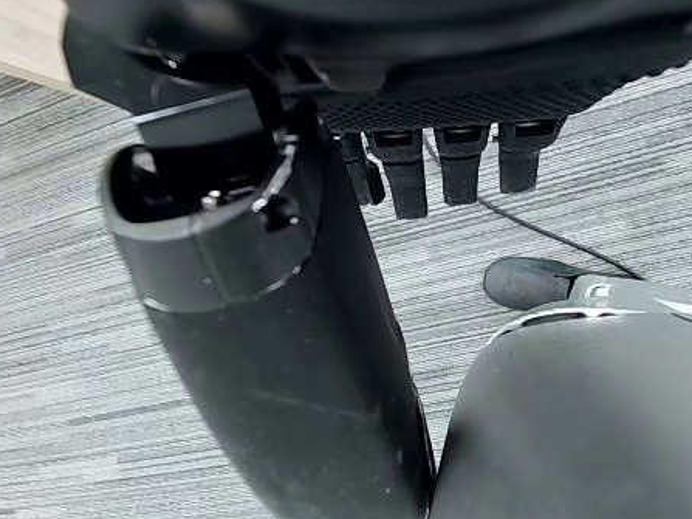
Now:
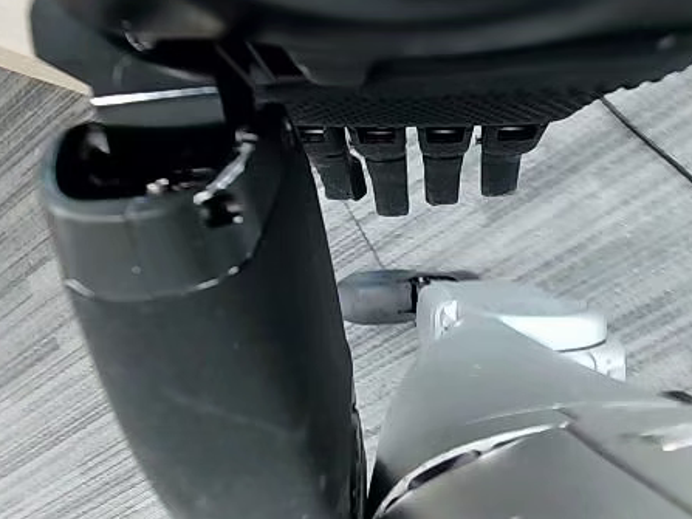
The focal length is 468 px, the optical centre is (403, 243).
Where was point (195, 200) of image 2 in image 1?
moved
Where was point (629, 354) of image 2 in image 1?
hidden
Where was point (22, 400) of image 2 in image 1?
out of view
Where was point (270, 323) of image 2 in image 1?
on the gripper
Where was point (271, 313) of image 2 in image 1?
on the gripper
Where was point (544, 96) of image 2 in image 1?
on the gripper
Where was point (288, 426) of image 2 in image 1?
on the gripper
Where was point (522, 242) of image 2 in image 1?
hidden
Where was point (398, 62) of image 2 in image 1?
on the gripper
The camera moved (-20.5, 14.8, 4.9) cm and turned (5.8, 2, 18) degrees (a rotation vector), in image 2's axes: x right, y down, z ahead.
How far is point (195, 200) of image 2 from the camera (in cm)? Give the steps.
In image 1: it moved, so can't triangulate
Depth ≈ 5.6 cm
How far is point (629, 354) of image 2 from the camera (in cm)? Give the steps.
In image 1: hidden, so can't triangulate
Depth ≈ 59.1 cm
